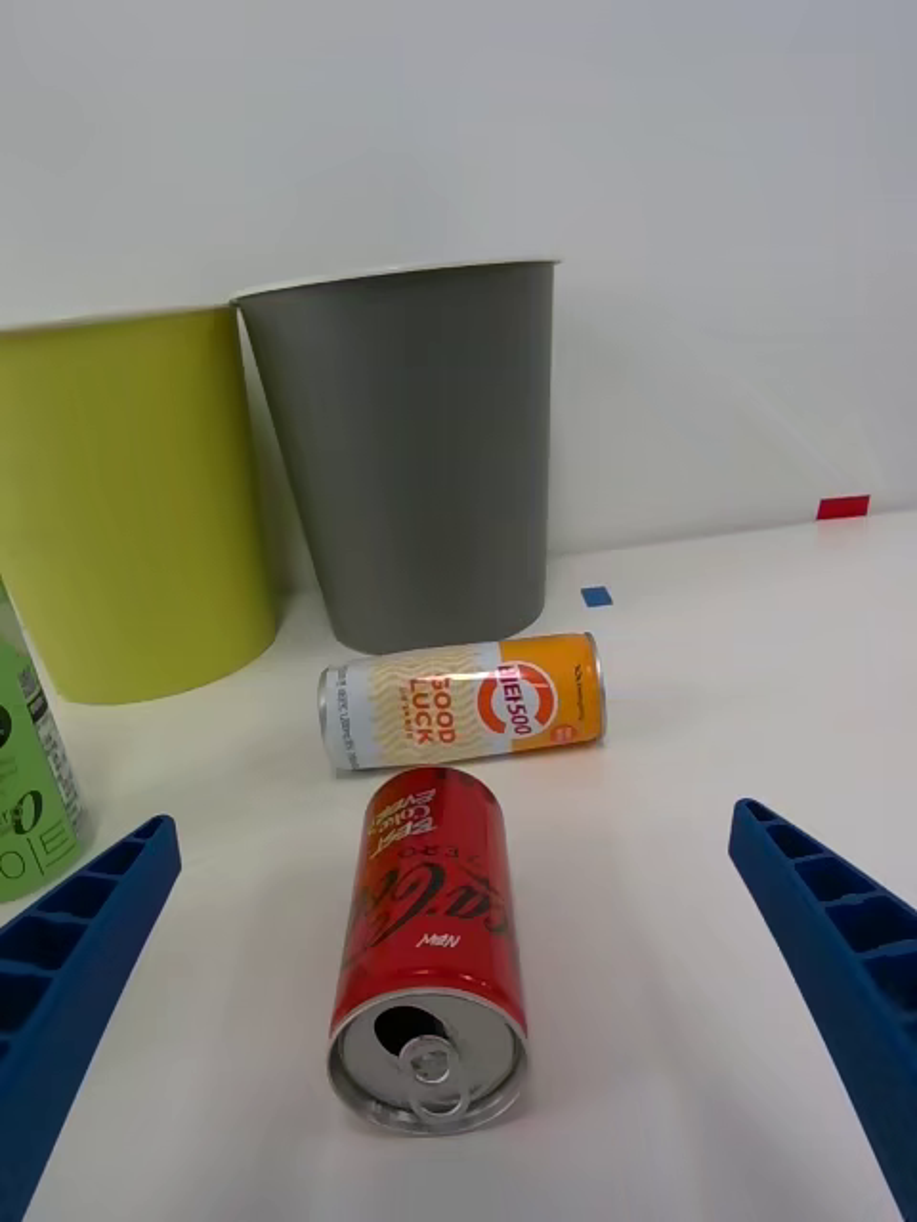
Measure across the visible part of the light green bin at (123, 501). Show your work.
Physical size ≈ 22.6 cm
Opposite edges: (115, 321), (156, 696)
Size in pixels = √((156 − 115)² + (696 − 321)²) = 377 px
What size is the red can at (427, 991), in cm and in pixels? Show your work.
Physical size ≈ 10.9 cm
Opposite edges: (427, 768), (427, 1135)
Size in pixels = 1135 − 768 = 367 px
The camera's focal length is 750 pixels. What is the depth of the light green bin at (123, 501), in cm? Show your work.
Depth = focal length × physical size / size in pixels = 750 × 22.6 / 377 = 45.0 cm
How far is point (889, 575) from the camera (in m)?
0.517
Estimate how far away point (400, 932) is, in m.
0.200
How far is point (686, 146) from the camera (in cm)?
52.3
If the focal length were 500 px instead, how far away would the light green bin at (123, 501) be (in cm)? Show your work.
Depth = focal length × physical size / size in pixels = 500 × 22.6 / 377 = 30.0 cm
